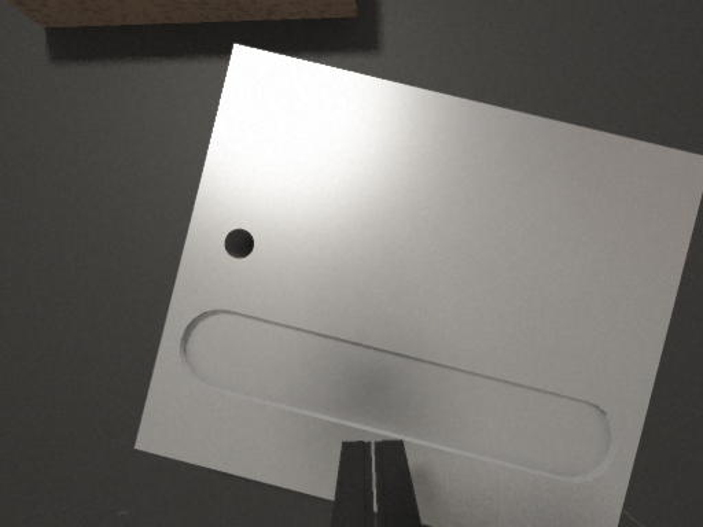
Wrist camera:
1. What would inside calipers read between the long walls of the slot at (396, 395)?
about 29mm
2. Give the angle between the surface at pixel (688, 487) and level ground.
about 0°
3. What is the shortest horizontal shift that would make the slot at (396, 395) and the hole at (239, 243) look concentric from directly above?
about 77mm
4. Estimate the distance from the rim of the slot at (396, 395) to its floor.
about 5mm
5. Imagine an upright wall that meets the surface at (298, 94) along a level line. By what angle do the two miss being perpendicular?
about 0°
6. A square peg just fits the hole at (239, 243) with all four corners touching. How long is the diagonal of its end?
about 11mm
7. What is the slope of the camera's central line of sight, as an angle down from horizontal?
about 88°
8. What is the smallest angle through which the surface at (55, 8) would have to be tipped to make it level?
about 90°
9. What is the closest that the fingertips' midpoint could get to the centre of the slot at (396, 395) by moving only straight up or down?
about 9mm
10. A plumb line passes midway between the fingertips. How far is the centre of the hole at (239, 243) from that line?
about 72mm
